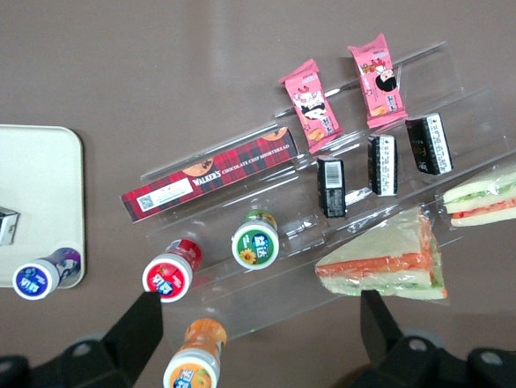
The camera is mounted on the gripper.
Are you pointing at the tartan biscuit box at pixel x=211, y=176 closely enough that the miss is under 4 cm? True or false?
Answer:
false
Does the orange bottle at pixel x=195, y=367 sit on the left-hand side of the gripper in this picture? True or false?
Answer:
true
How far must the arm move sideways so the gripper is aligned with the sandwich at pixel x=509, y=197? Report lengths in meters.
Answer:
right by 0.248 m
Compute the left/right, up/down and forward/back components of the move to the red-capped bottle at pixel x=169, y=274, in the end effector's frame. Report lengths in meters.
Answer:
left by 0.126 m, then down by 0.090 m, then forward by 0.227 m
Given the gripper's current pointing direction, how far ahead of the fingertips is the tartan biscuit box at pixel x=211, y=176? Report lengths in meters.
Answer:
0.290 m
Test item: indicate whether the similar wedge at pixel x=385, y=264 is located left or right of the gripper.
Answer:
right
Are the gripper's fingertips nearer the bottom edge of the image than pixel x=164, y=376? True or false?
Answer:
false
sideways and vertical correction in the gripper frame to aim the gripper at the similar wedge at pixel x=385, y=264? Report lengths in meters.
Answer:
right by 0.110 m, then down by 0.060 m
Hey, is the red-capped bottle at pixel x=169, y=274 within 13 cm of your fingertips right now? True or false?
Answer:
false
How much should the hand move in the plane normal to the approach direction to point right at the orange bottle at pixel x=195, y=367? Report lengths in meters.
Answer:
left by 0.086 m, then down by 0.170 m
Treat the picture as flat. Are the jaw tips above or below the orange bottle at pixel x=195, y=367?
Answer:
above
